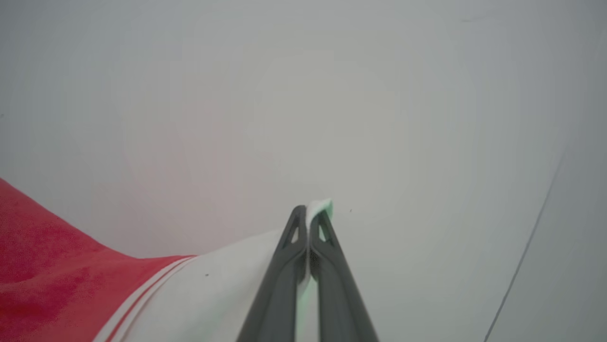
Operator: Depth reading at pixel (x=551, y=21) in inches? No need to be exact.
Robot: 12 in
Operator: Checking: how far is pixel (x=386, y=227) from my camera right now in inches? No need to be exact.
Robot: 12 in
Operator: does the camera sit more than 20 in from pixel (x=133, y=119)
(yes/no)
Robot: No
Operator: Let me know the depth of pixel (x=450, y=308). Report lengths in inches. No need to be exact.
Robot: 12 in
Operator: How far is pixel (x=551, y=21) away from pixel (x=133, y=119) in inches? No need to be exact.
Robot: 23 in
Operator: At what distance from the camera does pixel (x=149, y=29) appear in inches? No need to be exact.
Robot: 13 in
Operator: What depth would a depth sensor at the camera report for pixel (x=135, y=113) in inches? No need to be exact.
Robot: 12 in
Operator: Depth to pixel (x=409, y=305), please. Report lengths in inches. No need to be exact.
Robot: 12 in
